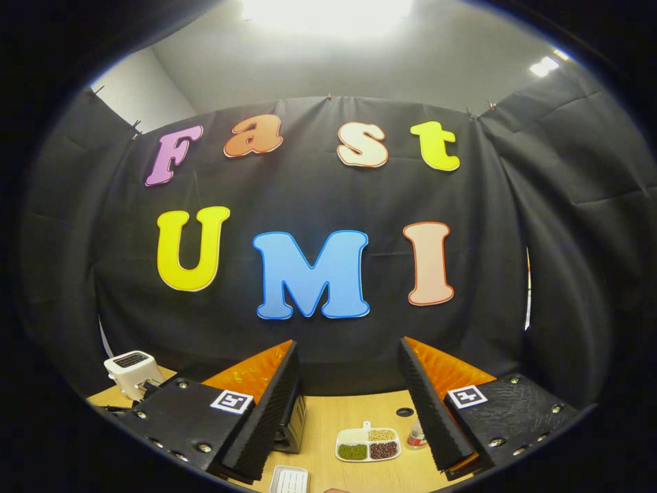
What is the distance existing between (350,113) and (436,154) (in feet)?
1.282

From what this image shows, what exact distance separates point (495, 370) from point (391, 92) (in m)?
1.468

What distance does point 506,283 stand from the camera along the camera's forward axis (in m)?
0.548

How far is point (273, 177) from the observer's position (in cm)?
66.7

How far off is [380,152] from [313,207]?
0.330m

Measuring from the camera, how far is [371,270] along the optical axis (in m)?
0.631

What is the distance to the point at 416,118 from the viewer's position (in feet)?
2.372

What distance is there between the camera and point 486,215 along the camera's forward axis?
616 millimetres

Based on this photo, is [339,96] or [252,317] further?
[339,96]

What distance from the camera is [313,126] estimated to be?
0.707 metres

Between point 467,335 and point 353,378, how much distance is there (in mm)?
426

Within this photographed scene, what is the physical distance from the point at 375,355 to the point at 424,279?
31.1cm

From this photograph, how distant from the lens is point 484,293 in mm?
583

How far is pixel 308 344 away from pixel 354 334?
14.3cm

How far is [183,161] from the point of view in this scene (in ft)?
2.138

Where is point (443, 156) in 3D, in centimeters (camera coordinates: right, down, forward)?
(43.0, -39.2, 67.7)

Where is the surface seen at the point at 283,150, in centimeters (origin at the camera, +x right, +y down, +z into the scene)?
(-16.1, -38.0, 68.3)

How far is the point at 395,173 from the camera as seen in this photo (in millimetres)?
672

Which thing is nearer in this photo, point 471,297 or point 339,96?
point 471,297

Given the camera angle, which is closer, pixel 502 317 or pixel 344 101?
pixel 502 317

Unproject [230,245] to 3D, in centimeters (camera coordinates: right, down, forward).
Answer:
(-30.7, -0.5, 63.2)
